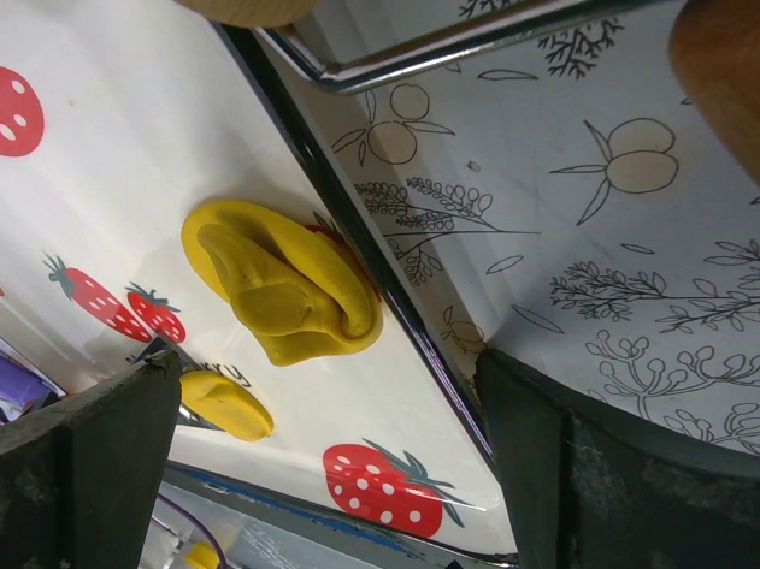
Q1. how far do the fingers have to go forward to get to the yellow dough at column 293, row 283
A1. 0.7 centimeters along the approach axis.

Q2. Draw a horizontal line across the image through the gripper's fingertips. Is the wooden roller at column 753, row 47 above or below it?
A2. In the image, the wooden roller at column 753, row 47 is above the gripper's fingertips.

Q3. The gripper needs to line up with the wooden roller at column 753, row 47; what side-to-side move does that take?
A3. Around 3.9 centimeters right.

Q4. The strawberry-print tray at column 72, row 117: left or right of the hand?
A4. Should be left.

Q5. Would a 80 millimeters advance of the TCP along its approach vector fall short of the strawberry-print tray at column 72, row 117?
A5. Nope.

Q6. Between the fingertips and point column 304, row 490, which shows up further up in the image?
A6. In the image, the fingertips appear further up.

